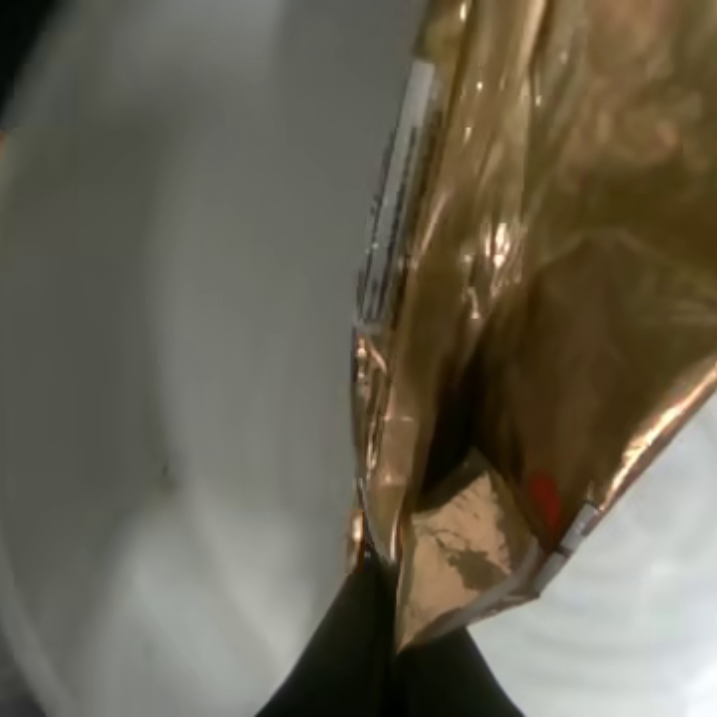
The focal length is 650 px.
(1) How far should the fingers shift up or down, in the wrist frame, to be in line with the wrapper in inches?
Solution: Approximately 2.4 inches up.
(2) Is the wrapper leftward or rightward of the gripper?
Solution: Right, I think.
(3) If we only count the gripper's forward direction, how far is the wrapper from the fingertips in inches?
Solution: About 0.7 inches along the axis.
